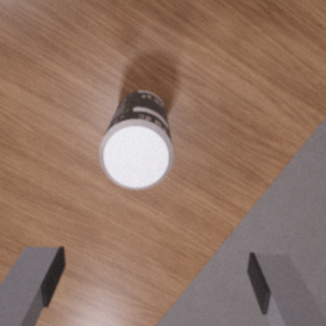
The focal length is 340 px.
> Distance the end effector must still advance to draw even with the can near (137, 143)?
Approximately 11.1 centimetres.
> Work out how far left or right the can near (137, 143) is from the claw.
1.5 centimetres left.
